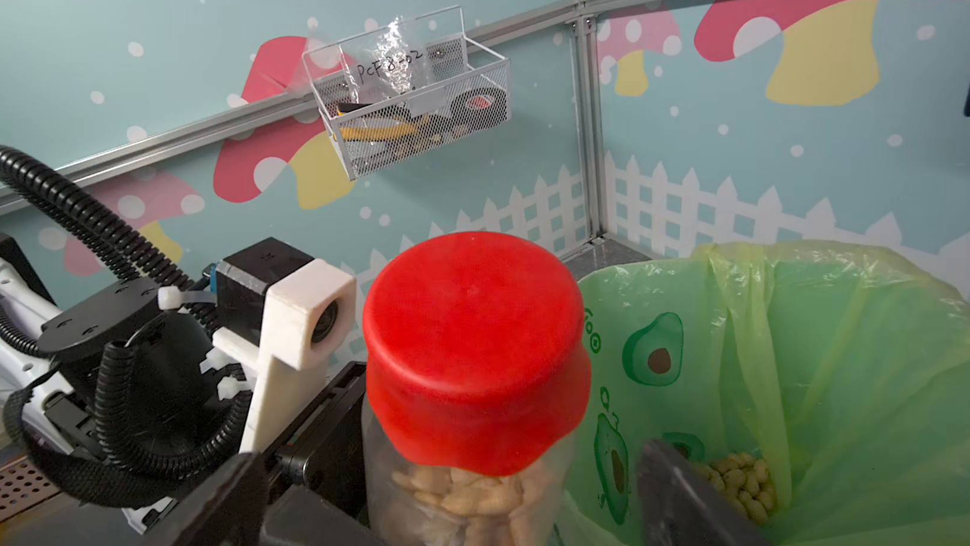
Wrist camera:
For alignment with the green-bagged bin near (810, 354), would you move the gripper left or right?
right
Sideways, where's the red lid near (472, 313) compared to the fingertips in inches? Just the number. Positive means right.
0.3
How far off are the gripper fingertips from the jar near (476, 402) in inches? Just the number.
0.8
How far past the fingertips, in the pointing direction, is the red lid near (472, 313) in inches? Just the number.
1.2
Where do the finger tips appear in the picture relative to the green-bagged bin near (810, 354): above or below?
below
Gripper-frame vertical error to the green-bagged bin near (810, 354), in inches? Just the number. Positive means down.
3.9
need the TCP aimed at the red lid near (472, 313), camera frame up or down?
up
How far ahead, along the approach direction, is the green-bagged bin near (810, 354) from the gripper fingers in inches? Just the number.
6.5
